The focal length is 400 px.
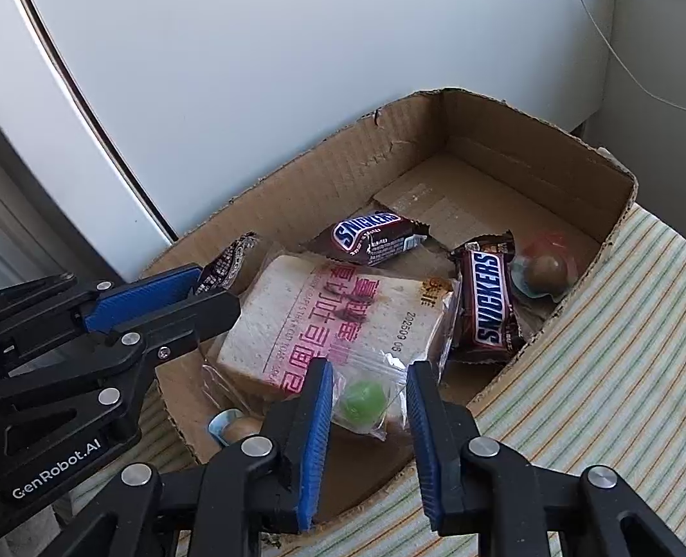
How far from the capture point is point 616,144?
509mm

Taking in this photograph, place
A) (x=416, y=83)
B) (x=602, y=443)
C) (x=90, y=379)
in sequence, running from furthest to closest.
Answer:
(x=416, y=83)
(x=602, y=443)
(x=90, y=379)

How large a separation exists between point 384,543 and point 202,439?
97mm

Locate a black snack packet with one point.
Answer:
(229, 265)

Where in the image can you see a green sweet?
[364,401]

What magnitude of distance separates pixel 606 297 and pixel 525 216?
0.256 feet

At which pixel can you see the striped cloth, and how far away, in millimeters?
(653, 380), 164 millimeters

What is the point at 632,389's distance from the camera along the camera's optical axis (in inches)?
6.54

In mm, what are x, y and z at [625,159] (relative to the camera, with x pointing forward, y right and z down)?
(508, 462, -195)

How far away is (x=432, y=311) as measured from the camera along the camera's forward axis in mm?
178

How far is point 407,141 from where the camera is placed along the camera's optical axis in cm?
27.8

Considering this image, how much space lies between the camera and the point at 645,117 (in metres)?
0.429

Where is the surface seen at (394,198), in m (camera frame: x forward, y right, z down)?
(0.275, 0.036, -0.057)

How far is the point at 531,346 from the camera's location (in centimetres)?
13.7

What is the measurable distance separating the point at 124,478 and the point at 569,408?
19.5 cm

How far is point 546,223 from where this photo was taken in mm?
239

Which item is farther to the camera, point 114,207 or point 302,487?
point 114,207

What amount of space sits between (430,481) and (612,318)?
184mm

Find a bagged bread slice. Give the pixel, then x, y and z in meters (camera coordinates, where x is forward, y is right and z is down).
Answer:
(325, 316), at (0.192, -0.008, 0.018)

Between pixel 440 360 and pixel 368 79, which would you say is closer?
pixel 440 360

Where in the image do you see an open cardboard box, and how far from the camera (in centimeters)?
(569,149), 20.3 centimeters

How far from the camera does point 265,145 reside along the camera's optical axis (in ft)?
0.774

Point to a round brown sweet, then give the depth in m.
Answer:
[547,271], 0.201 m
